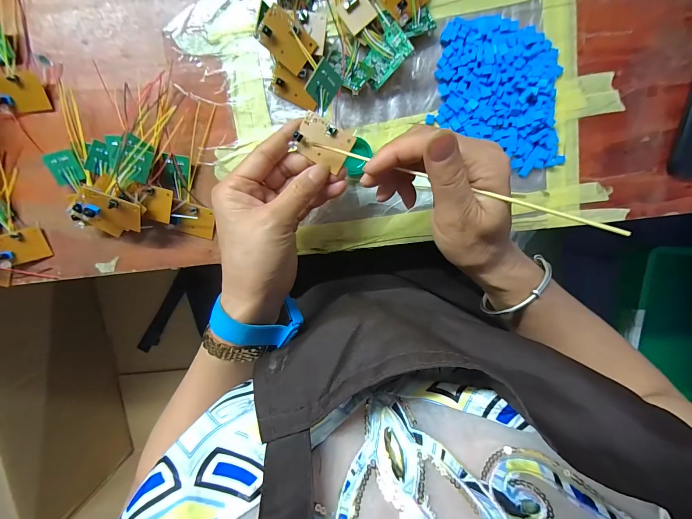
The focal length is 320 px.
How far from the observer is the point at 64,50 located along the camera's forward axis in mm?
295

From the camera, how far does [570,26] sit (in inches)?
11.11

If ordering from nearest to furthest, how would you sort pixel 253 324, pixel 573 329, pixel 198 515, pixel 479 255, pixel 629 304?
pixel 198 515
pixel 479 255
pixel 253 324
pixel 573 329
pixel 629 304

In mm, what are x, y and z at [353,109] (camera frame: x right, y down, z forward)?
(7, -138, 293)

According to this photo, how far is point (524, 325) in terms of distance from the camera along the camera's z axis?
0.858 ft

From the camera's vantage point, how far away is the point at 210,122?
298mm

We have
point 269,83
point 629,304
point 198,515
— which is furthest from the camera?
point 629,304

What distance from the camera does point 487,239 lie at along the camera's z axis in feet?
0.645

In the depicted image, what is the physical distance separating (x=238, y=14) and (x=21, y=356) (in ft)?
2.126

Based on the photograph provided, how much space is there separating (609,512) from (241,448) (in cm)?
17.5

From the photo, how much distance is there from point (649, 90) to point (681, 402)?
272mm

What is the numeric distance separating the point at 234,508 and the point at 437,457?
0.363 feet

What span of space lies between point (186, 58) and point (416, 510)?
384 mm

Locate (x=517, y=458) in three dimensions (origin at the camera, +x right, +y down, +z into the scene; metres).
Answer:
(0.091, 0.105, 0.168)

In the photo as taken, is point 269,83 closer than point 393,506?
No

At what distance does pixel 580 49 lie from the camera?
0.939 feet

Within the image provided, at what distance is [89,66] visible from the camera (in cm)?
29.8

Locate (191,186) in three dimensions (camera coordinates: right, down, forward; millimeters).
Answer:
(-148, -70, 304)

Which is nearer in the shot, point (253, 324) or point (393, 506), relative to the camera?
point (393, 506)

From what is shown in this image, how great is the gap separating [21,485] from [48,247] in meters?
0.540

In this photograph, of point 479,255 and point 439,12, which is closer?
point 479,255

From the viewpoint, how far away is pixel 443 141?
16.1 cm

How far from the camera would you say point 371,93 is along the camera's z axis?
0.960 ft
